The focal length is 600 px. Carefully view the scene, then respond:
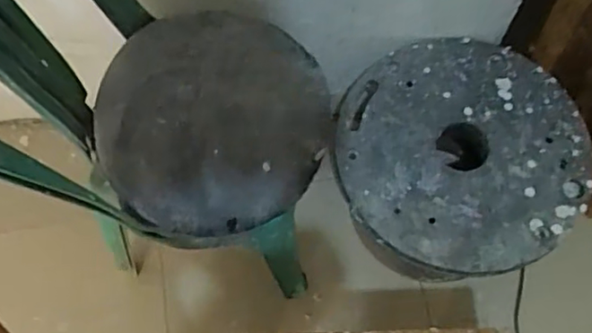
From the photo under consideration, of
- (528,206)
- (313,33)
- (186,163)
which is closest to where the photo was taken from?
(186,163)

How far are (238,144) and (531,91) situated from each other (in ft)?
2.208

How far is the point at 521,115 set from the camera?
48.28 inches

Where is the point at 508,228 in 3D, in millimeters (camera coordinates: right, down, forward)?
(398, 116, 1124)

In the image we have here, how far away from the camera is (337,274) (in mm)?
1425

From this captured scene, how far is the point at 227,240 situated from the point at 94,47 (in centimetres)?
56.7

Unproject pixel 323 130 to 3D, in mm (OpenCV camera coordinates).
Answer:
(43, -57, 948)

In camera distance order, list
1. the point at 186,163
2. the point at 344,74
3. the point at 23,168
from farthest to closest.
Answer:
1. the point at 344,74
2. the point at 186,163
3. the point at 23,168

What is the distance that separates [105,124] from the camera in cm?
97.6

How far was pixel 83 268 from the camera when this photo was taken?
1440mm

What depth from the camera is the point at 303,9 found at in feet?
3.925

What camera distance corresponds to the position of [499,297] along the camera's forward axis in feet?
4.784

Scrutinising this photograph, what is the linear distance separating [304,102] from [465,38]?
1.685 ft

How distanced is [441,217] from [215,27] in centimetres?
54.9

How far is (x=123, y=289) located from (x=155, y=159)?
62.7 centimetres

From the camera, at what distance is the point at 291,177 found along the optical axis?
3.022 ft

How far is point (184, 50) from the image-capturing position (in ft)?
3.287

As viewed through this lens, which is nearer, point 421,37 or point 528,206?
point 528,206

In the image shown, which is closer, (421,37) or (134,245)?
(421,37)

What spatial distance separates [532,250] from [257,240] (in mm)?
505

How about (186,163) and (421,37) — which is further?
(421,37)

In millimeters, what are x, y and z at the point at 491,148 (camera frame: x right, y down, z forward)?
(394, -36, 1203)

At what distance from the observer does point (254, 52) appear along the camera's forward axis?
102.9cm
